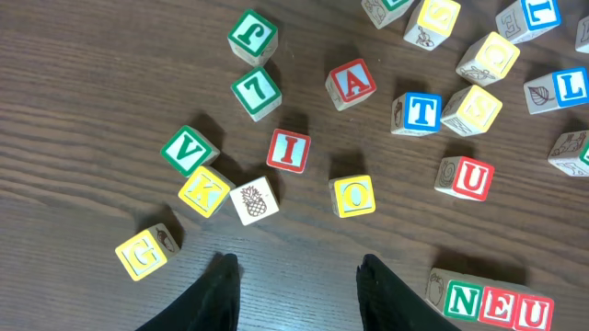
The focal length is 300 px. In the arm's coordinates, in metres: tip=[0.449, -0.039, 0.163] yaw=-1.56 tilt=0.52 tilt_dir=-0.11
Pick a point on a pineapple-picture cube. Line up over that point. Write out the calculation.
Pineapple-picture cube: at (252, 196)
Going straight down, the gripper lands at: (282, 214)
Offset right in the picture ≈ -0.024 m
Offset up in the picture ≈ 0.017 m
Picture right, in the arm's axes = (cos(yaw), sin(yaw)) = (cos(-1.56), sin(-1.56)) = (0.011, -1.000)
Picture up, in the arm's axes = (-sin(yaw), cos(yaw)) = (1.000, 0.011)
Move = offset right · picture right + offset up · picture up = -0.024 · (0.011, -1.000) + 0.017 · (1.000, 0.011) = (0.017, 0.024) m
Target = tip + move = (0.449, -0.039) + (0.017, 0.024) = (0.466, -0.015) m
Distance to move = √(0.017² + 0.024²) = 0.029 m
Already lined up (within 0.02 m)? 0.029 ≥ 0.02, so no
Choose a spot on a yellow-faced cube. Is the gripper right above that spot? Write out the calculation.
Yellow-faced cube: at (351, 188)
Going straight down, the gripper lands at: (282, 214)
Offset right in the picture ≈ 0.053 m
Offset up in the picture ≈ 0.023 m
Picture right, in the arm's axes = (cos(yaw), sin(yaw)) = (cos(-1.56), sin(-1.56)) = (0.011, -1.000)
Picture up, in the arm's axes = (-sin(yaw), cos(yaw)) = (1.000, 0.011)
Move = offset right · picture right + offset up · picture up = 0.053 · (0.011, -1.000) + 0.023 · (1.000, 0.011) = (0.024, -0.053) m
Target = tip + move = (0.449, -0.039) + (0.024, -0.053) = (0.473, -0.092) m
Distance to move = √(0.024² + (-0.053)²) = 0.058 m
Lined up (within 0.02 m)? 0.058 ≥ 0.02, so no
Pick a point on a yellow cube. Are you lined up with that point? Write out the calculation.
Yellow cube: at (473, 107)
Going straight down, the gripper lands at: (282, 214)
Offset right in the picture ≈ 0.155 m
Offset up in the picture ≈ 0.091 m
Picture right, in the arm's axes = (cos(yaw), sin(yaw)) = (cos(-1.56), sin(-1.56)) = (0.011, -1.000)
Picture up, in the arm's axes = (-sin(yaw), cos(yaw)) = (1.000, 0.011)
Move = offset right · picture right + offset up · picture up = 0.155 · (0.011, -1.000) + 0.091 · (1.000, 0.011) = (0.093, -0.154) m
Target = tip + move = (0.449, -0.039) + (0.093, -0.154) = (0.542, -0.193) m
Distance to move = √(0.093² + (-0.154)²) = 0.180 m
Lined up (within 0.02 m)? 0.180 ≥ 0.02, so no
